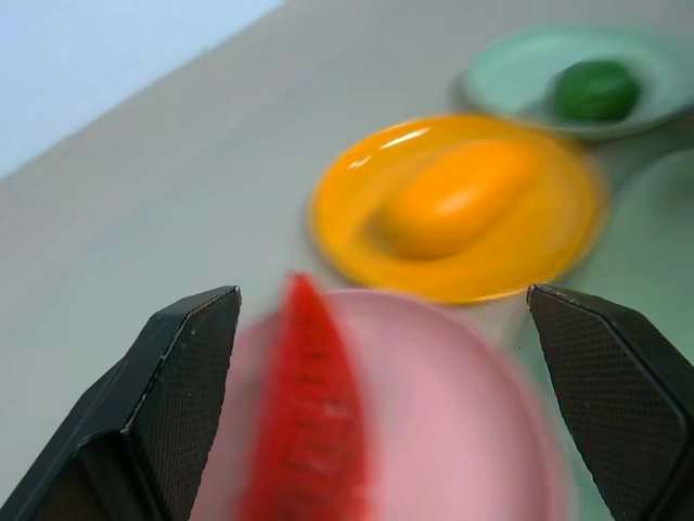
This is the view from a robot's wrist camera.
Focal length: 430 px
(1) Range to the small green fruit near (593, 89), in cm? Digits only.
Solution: 32.5
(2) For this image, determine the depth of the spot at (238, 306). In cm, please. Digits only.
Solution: 10.3
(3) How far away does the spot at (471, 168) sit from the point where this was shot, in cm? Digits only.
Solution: 27.3
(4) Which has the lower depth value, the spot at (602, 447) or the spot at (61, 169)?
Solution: spot at (602, 447)
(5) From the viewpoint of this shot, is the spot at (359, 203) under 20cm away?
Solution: nope
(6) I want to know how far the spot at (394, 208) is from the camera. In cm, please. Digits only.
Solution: 27.7
